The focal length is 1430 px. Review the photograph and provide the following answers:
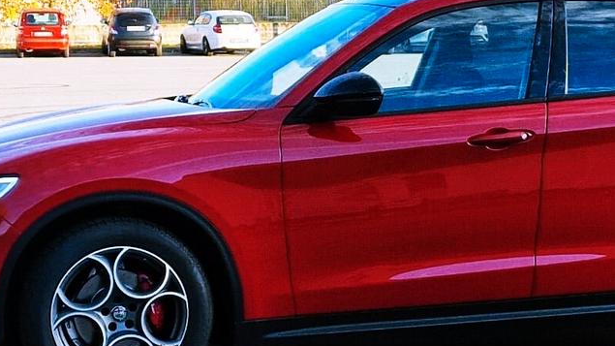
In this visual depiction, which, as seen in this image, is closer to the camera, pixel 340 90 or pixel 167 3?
pixel 340 90

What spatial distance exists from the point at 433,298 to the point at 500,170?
0.54m

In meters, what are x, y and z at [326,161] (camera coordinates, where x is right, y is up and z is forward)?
(0.07, 0.04, 5.29)

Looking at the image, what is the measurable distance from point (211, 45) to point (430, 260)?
4054cm

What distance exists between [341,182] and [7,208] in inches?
47.1

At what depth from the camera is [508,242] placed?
17.8 ft

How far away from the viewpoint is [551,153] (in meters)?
5.44

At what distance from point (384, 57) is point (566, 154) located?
80 cm

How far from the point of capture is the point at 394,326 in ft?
17.7

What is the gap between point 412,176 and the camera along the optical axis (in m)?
5.32

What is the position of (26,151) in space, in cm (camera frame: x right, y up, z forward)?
(-102, 8, 531)

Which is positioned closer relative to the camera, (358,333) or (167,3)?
(358,333)

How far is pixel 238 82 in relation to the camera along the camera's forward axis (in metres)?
6.00

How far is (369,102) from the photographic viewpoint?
533 centimetres

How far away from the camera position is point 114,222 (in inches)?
206

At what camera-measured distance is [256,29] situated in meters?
46.4

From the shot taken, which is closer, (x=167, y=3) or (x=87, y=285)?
(x=87, y=285)

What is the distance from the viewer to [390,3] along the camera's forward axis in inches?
225

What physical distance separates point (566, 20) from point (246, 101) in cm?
132

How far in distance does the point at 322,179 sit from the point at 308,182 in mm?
51

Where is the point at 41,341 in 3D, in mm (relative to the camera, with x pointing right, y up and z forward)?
(-948, -601, 5202)
